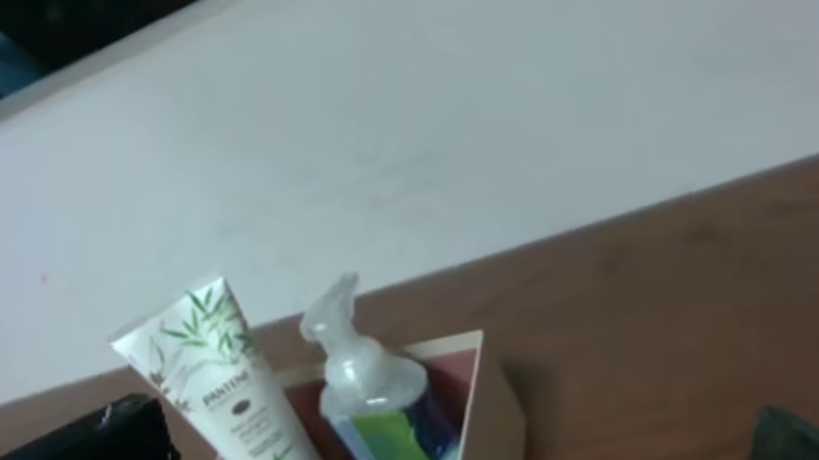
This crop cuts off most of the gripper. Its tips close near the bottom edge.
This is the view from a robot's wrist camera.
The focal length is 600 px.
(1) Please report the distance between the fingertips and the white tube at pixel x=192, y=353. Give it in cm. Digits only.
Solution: 33.5
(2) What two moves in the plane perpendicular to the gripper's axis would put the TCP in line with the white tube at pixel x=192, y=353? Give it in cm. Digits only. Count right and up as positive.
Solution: -16.6, -15.9
